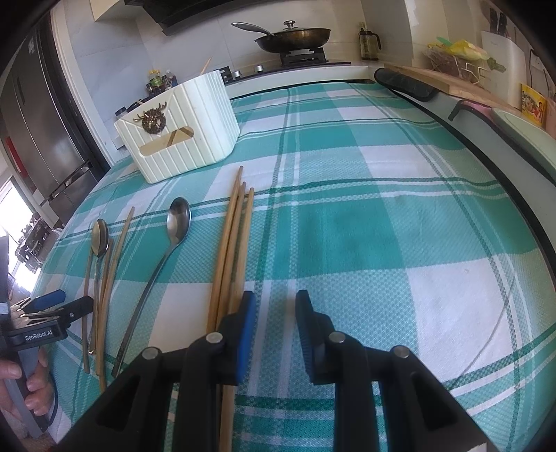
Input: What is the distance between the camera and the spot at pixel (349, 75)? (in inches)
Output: about 19.0 inches
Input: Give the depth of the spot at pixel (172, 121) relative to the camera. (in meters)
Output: about 0.220 meters
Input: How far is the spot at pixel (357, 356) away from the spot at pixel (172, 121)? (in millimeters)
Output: about 295 millimeters
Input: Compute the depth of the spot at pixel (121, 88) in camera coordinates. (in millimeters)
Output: about 633 millimeters
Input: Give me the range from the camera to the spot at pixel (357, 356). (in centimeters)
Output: about 6.1 centimeters
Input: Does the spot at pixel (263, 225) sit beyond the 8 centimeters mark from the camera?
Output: yep
